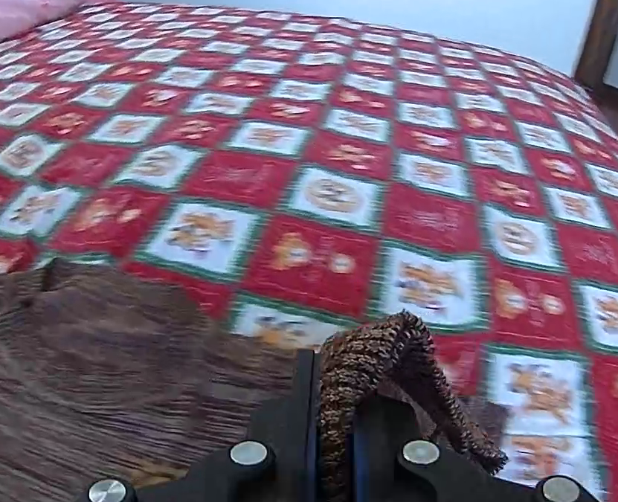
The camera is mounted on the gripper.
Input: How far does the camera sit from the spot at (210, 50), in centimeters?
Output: Somewhere near 80.1 cm.
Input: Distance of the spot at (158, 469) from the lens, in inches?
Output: Roughly 8.5 in from the viewpoint.
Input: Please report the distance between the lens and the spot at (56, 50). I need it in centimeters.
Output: Around 80.4 cm.
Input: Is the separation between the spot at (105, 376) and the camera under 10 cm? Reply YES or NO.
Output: NO
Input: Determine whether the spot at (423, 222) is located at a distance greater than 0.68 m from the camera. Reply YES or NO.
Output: NO
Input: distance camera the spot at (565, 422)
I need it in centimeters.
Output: Somewhere near 26.4 cm.
